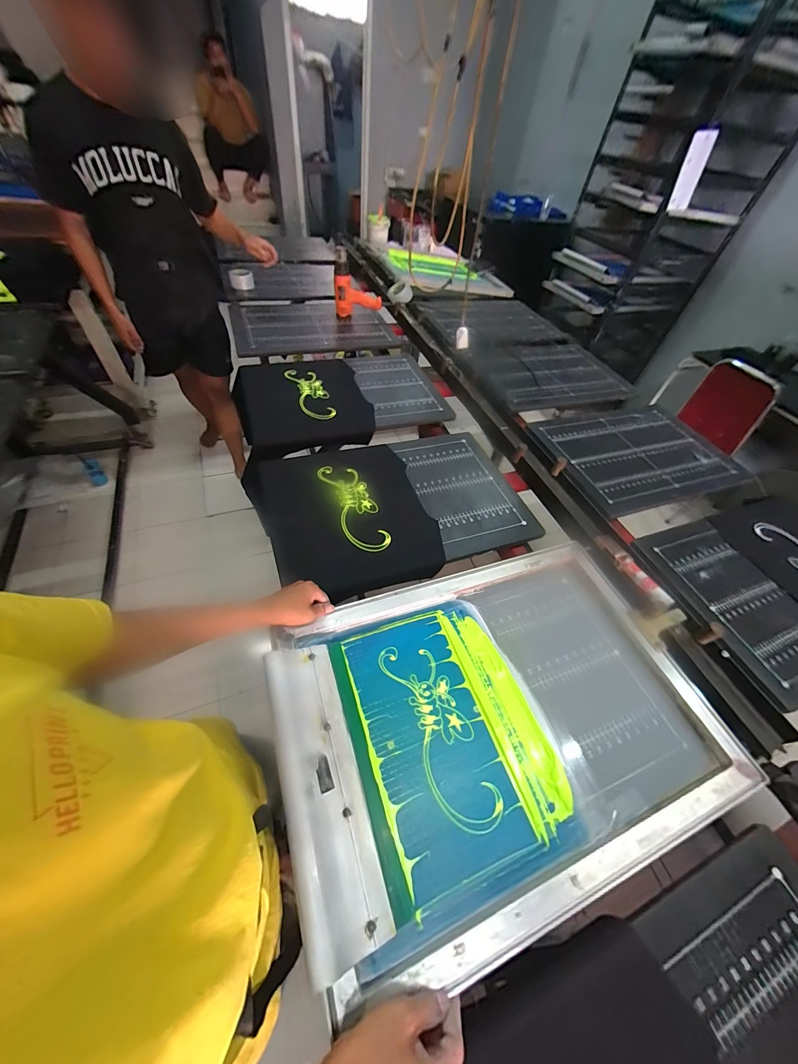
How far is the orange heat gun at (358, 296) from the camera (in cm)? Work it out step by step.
Edge pixels: (340, 244), (358, 306)
Actual size ≈ 25.1 cm
Size in pixels = √((358 - 340)² + (306 - 244)²) = 65 px
Focal length ≈ 350 px
Distance = focal length × actual size / size in pixels = 350 × 25.1 / 65 = 135.2 cm
